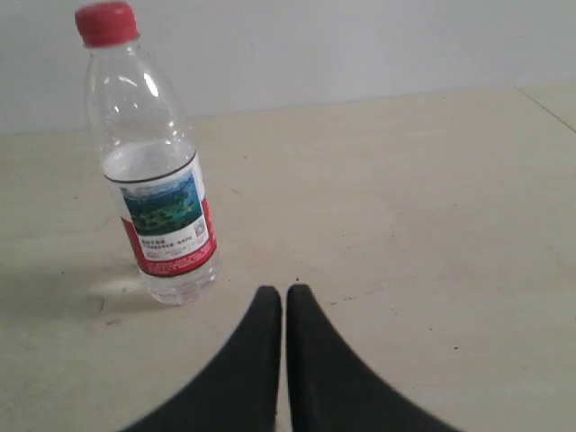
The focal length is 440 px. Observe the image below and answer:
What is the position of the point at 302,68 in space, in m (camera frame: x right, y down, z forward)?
(0.023, -0.185, 0.637)

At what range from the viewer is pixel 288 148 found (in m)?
0.571

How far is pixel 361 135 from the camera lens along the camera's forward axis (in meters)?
0.585

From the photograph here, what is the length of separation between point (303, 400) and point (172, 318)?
305 mm

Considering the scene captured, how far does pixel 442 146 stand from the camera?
542 millimetres

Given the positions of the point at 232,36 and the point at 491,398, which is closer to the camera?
the point at 491,398

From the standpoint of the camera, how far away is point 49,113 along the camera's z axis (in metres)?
0.655

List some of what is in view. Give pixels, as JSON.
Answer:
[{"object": "water bottle", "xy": [156, 170]}]

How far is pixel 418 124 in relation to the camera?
23.53 inches

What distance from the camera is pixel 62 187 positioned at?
21.11 inches

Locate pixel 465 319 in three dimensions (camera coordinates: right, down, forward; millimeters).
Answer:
(131, 90, 327)

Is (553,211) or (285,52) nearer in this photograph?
(553,211)

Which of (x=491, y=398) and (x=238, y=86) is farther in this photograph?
(x=238, y=86)

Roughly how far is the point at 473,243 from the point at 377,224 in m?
0.086

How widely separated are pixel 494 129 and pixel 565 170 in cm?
11.2

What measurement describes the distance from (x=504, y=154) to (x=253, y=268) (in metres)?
0.326

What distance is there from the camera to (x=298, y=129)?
24.36 inches

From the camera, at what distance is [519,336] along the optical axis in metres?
0.313
